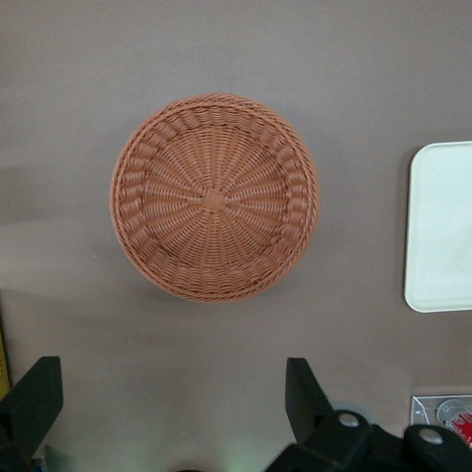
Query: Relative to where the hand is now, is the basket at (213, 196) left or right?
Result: right
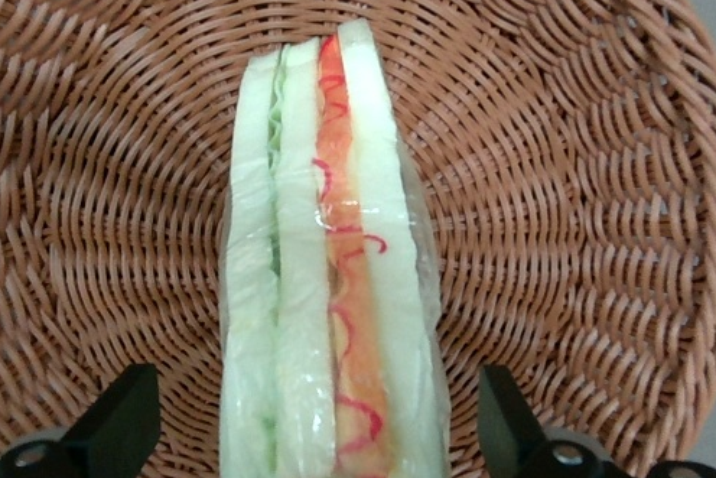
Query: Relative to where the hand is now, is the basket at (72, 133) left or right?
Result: left
